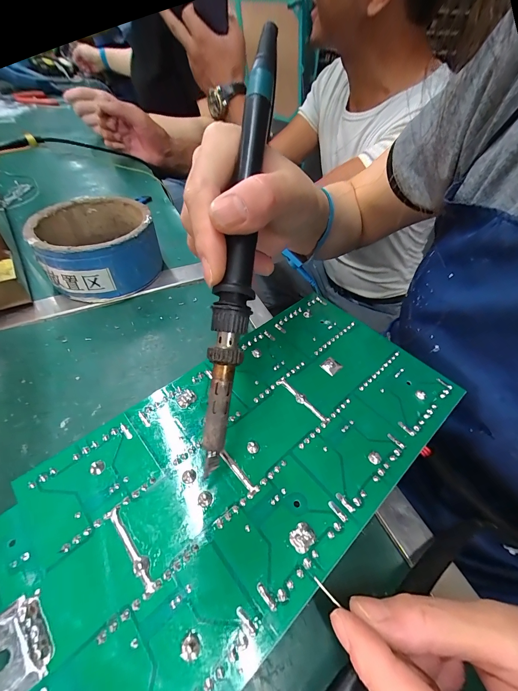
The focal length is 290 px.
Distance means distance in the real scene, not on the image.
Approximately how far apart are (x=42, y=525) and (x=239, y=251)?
167 millimetres

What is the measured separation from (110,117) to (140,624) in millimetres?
690

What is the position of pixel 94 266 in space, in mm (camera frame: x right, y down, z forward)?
(-159, -76, 281)

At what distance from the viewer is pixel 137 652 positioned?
4.60 inches

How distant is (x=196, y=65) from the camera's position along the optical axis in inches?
22.46

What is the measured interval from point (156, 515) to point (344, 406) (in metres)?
0.12

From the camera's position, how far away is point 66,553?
0.447 ft

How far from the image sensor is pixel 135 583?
130 millimetres

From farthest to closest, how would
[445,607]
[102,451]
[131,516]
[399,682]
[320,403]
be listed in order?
[320,403] > [102,451] > [131,516] > [445,607] > [399,682]

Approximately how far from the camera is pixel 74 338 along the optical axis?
0.29m

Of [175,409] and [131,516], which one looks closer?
[131,516]

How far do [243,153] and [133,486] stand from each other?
18.4cm

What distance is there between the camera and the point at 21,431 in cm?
22.6

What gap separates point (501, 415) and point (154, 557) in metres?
0.23

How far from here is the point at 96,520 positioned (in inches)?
5.71

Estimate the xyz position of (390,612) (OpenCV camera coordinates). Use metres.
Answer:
(0.055, 0.111, 0.121)

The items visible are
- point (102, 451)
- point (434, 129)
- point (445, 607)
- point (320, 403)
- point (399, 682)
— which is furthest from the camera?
point (434, 129)

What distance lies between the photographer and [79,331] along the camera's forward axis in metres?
0.29

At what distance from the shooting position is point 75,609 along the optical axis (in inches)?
4.90

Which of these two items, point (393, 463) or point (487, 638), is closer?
point (487, 638)

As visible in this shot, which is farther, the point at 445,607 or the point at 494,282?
the point at 494,282

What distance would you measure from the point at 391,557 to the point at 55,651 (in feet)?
0.59

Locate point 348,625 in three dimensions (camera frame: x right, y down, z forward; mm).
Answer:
(36, 113, 118)
